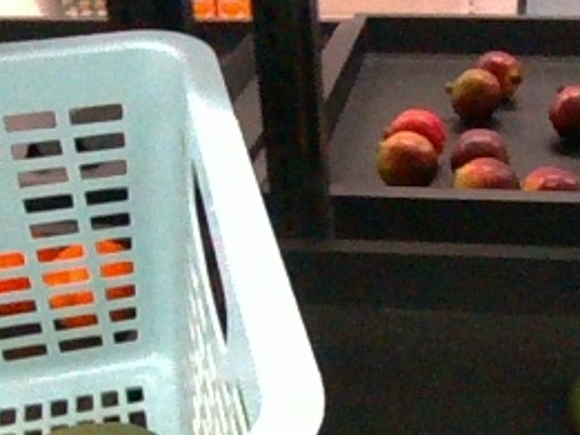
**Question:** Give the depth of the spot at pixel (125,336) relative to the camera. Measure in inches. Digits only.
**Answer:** 20.0

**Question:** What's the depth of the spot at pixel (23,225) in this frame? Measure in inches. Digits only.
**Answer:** 18.3

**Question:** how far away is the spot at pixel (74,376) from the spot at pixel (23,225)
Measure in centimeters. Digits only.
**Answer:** 9.4

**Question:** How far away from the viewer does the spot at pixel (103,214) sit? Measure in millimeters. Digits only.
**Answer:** 468

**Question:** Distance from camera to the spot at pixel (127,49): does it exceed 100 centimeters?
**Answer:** no

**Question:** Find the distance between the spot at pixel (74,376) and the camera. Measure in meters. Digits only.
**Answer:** 0.503

